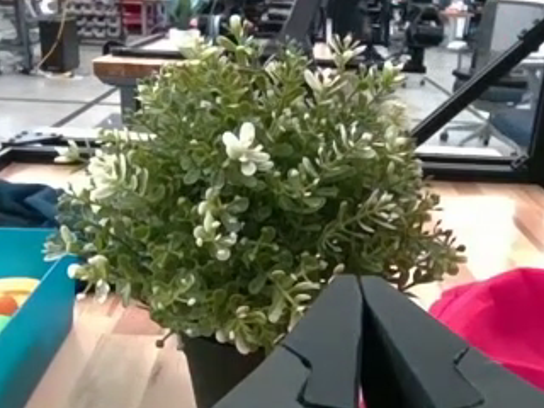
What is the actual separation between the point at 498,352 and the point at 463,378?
1.089ft

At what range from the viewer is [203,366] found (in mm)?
284

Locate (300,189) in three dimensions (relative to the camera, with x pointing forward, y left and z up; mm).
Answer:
(217, -11, 6)

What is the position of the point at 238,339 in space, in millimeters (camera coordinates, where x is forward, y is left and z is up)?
(208, 12, -51)

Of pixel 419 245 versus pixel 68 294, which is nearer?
pixel 419 245

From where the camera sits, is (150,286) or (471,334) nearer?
(150,286)

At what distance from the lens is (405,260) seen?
235mm

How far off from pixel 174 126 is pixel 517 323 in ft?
0.965

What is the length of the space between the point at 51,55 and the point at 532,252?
5.090 m

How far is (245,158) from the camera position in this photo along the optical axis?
211 millimetres

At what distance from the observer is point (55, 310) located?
1.232 feet

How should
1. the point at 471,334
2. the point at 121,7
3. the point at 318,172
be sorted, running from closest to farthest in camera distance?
the point at 318,172 → the point at 471,334 → the point at 121,7

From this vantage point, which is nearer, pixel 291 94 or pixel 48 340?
pixel 291 94

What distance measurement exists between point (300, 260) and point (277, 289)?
1.5cm

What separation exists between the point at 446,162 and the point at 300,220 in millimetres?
611

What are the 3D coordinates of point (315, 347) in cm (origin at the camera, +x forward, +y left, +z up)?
(7.3, -0.6, -1.9)

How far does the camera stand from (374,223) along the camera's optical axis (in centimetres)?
22.4

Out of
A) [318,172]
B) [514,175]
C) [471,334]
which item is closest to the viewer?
[318,172]

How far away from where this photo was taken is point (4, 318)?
34.7 centimetres

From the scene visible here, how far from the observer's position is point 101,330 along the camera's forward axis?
0.416 metres

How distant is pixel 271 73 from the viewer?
246 millimetres

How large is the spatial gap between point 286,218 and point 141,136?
0.075 meters

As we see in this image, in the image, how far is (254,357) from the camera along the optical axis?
0.865 ft
